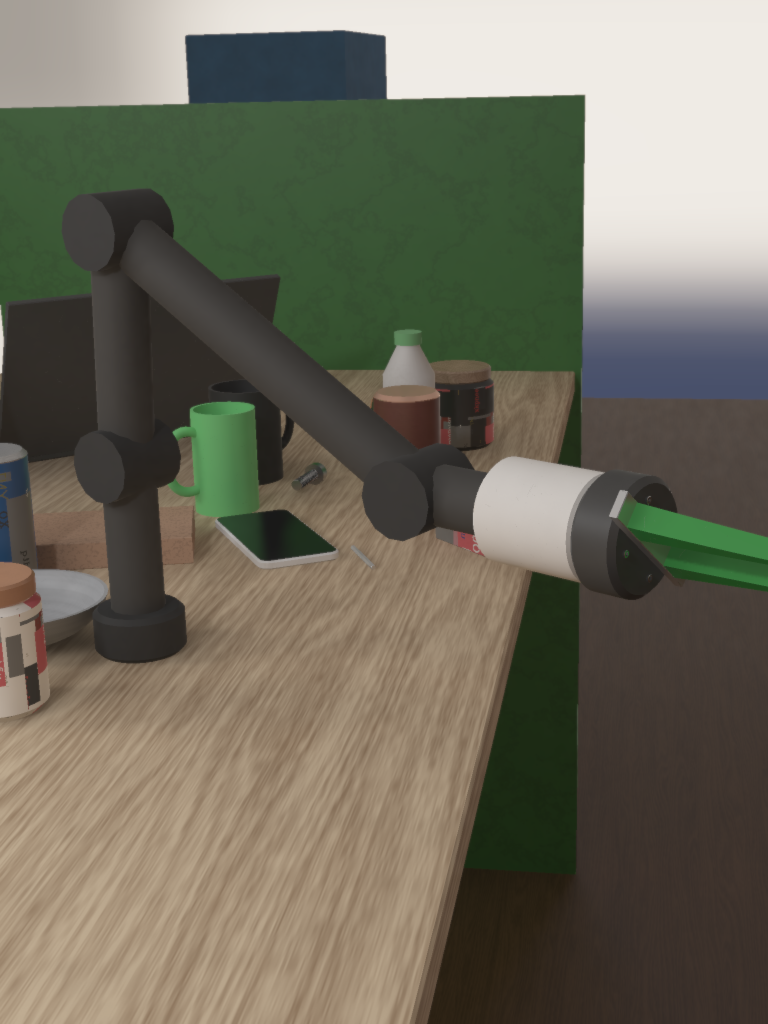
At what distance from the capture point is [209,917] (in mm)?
791

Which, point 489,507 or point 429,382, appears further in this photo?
point 429,382

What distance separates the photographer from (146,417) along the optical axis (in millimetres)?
1106

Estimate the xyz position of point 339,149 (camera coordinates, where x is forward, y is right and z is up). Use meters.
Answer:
(2.171, -0.064, 0.522)

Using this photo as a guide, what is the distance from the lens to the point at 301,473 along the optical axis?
5.494ft

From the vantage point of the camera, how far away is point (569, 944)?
223.6 centimetres

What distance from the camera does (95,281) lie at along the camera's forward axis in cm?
107.4

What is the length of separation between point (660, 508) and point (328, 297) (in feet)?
4.589

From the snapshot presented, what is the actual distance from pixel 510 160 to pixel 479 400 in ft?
1.792

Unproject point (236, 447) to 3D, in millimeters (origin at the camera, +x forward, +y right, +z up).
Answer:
(1499, -147, 64)

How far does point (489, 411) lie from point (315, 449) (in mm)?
210

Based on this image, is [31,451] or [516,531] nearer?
[516,531]

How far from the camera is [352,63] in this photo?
3887 millimetres

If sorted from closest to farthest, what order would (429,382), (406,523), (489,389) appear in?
(406,523) → (429,382) → (489,389)

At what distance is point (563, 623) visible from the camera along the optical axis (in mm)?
2315

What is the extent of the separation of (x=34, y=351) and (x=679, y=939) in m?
1.294

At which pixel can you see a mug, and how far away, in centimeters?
(222, 459), 149.8 centimeters

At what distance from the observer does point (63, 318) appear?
1658 millimetres

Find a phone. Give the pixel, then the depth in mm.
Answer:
[276,539], 1409 mm
